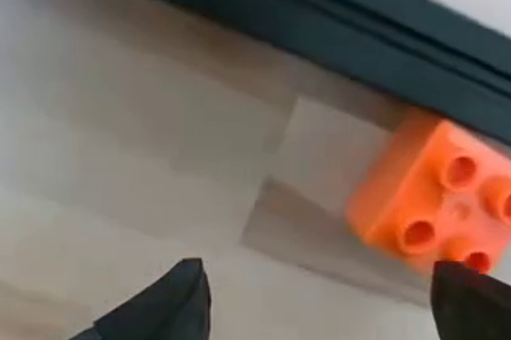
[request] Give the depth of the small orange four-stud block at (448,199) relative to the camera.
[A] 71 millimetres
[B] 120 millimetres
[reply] B
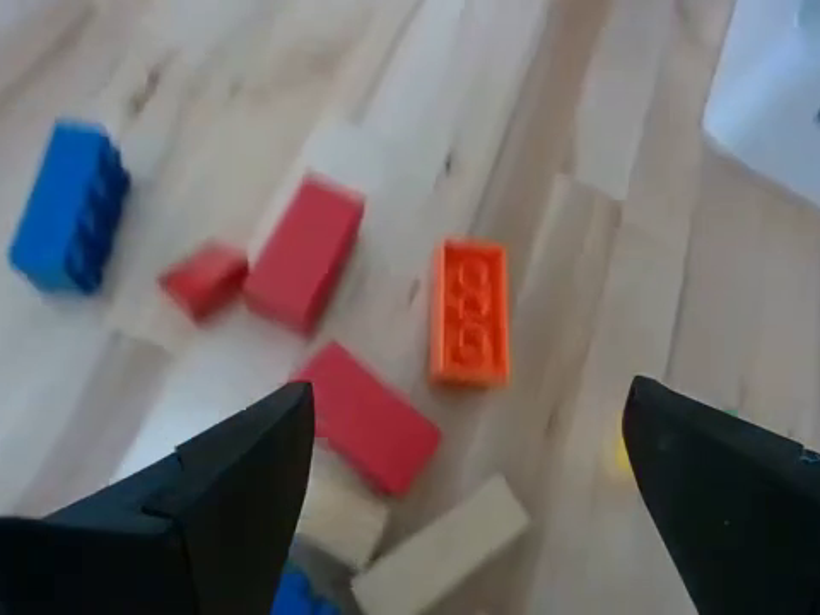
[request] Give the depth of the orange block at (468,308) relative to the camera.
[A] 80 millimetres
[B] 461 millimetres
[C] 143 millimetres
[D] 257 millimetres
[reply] D
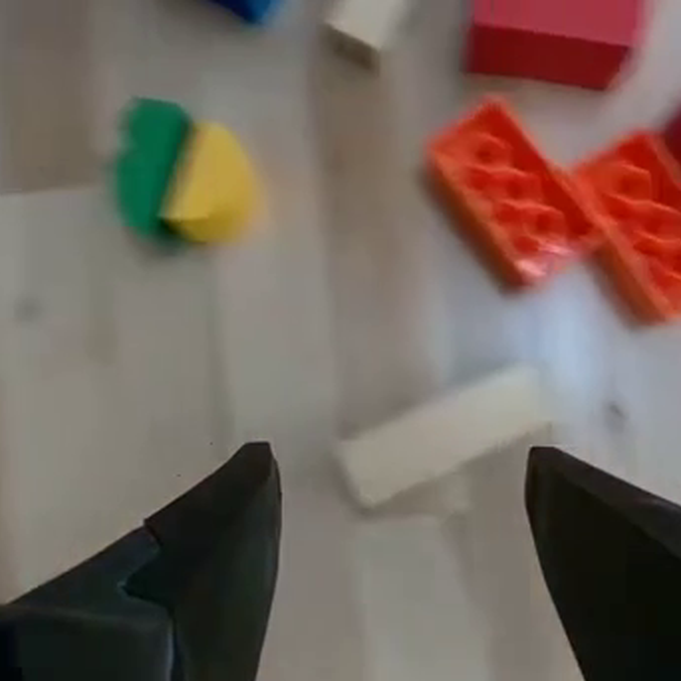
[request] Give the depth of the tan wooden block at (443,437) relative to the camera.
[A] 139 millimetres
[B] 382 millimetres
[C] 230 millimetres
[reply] C
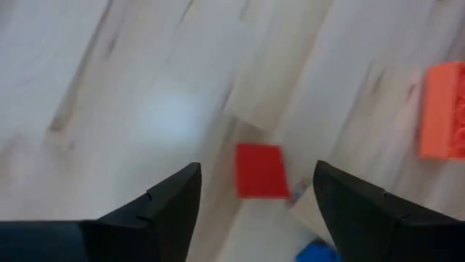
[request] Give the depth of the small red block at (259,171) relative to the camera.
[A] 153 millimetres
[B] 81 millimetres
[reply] A
